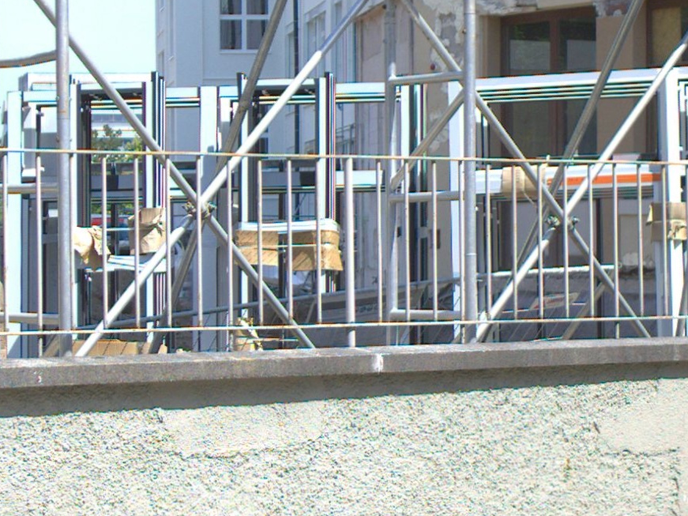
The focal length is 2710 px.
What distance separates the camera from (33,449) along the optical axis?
9.40 meters

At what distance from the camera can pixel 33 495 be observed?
9386 mm

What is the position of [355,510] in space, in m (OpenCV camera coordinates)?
(0.04, 0.94, 10.20)

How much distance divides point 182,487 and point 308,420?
1.99 feet

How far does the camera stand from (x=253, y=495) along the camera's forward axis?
393 inches

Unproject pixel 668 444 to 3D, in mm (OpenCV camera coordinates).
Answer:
(1329, 760, 11170)

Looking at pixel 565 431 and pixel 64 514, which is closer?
pixel 64 514

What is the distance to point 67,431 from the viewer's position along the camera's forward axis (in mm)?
9467

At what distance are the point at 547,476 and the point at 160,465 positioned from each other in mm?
1809

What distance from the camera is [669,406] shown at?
11.2 m

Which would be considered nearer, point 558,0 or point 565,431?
point 565,431

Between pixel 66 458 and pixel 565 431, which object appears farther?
pixel 565 431

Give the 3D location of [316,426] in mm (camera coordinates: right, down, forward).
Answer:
(-104, 623, 10108)

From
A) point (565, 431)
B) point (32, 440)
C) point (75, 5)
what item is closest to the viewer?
point (32, 440)

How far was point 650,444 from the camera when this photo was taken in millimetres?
11127

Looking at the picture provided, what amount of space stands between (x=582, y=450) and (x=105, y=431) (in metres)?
2.26

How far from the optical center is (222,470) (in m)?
9.88

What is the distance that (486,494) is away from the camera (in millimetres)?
10592

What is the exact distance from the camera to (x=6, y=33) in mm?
10507

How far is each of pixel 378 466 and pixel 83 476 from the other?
1.32m

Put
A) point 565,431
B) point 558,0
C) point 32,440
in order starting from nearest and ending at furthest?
1. point 32,440
2. point 565,431
3. point 558,0

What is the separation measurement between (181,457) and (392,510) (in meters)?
0.98

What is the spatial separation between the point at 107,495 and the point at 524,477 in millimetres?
1937
